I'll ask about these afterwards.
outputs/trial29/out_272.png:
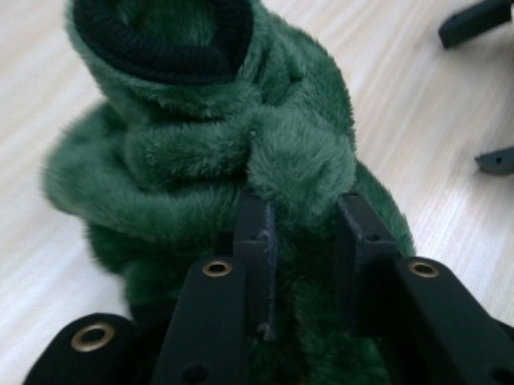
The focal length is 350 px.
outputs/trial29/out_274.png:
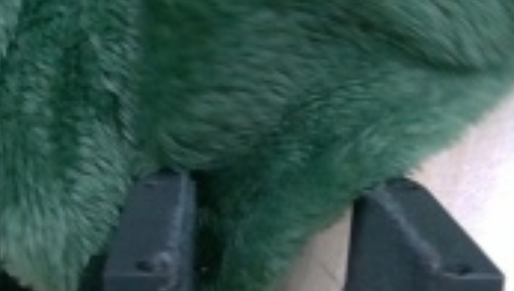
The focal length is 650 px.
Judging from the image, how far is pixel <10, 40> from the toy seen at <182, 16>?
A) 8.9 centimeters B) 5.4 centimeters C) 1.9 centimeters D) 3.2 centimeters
D
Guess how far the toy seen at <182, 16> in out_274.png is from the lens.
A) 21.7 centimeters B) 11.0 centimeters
B
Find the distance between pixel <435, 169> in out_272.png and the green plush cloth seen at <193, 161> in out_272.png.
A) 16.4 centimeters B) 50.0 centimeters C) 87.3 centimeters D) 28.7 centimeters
A
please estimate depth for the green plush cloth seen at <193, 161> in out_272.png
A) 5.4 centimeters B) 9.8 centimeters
B
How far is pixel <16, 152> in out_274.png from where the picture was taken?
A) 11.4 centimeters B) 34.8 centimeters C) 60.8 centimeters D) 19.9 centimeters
A
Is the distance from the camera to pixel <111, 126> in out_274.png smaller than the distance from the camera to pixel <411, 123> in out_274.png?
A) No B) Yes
A
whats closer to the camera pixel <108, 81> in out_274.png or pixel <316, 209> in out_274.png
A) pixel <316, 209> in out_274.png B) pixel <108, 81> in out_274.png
A
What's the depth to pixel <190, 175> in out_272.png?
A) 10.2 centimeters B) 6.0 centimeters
A
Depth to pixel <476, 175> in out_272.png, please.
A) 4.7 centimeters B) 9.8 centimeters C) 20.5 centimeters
C
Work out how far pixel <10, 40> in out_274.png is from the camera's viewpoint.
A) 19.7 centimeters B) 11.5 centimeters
B
